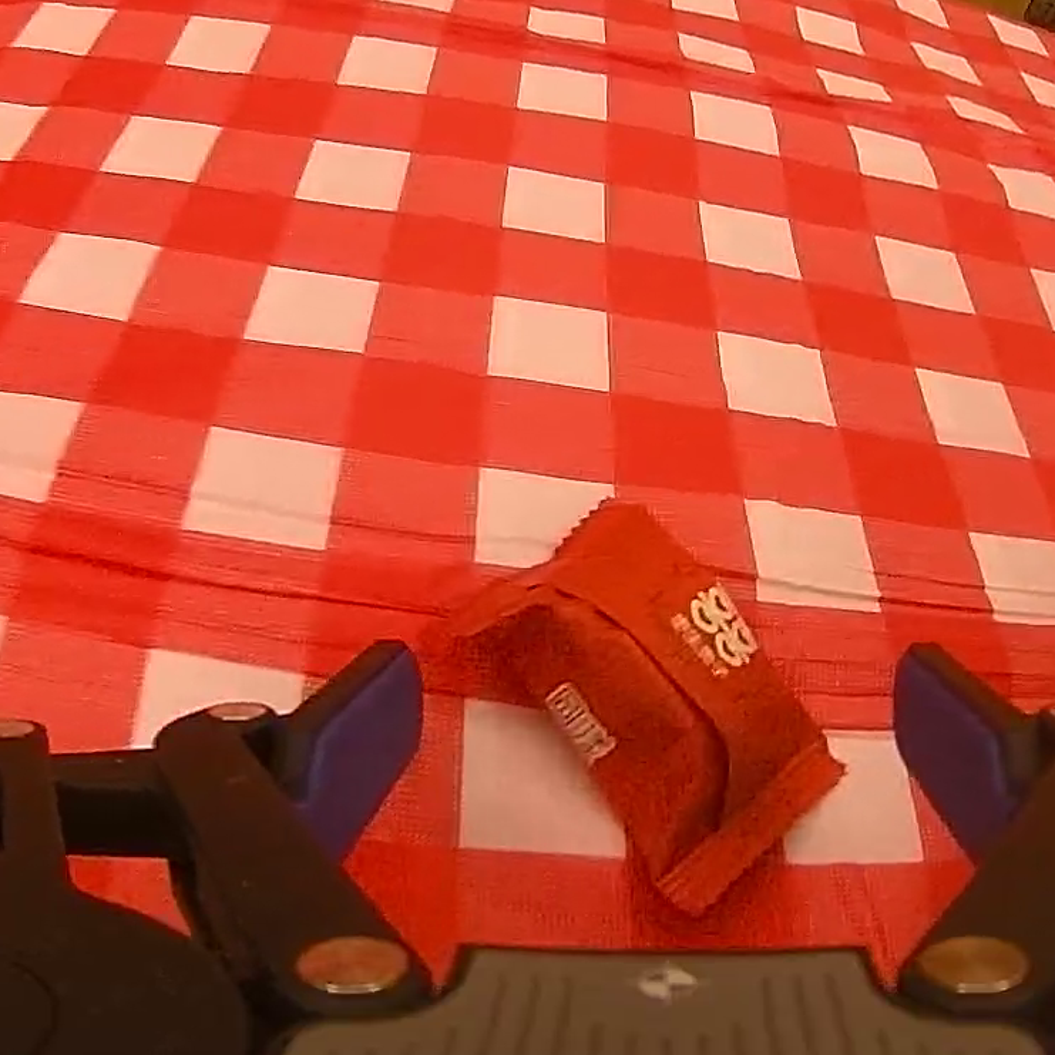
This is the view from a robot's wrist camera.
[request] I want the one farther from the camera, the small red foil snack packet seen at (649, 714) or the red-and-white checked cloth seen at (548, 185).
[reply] red-and-white checked cloth
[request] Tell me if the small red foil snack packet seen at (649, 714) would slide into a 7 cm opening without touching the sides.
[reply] Yes
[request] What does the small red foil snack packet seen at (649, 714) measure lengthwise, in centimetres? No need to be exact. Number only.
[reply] 6
